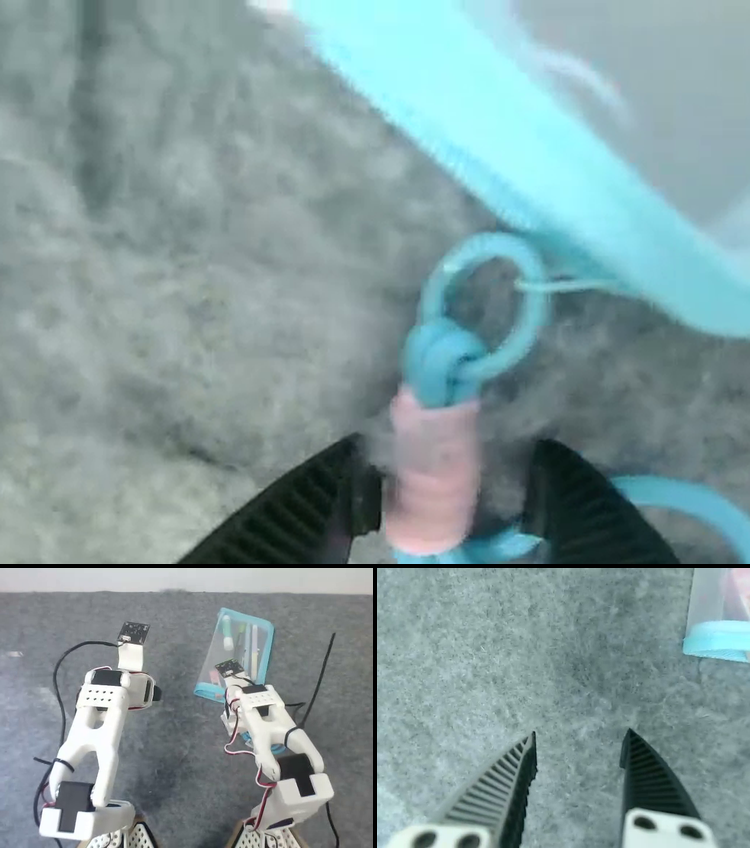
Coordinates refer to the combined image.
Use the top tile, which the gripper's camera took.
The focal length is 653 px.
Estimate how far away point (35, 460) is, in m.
0.118
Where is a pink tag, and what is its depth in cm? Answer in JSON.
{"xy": [434, 471], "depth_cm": 11.2}
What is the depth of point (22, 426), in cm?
11.5
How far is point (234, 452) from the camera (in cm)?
11.7
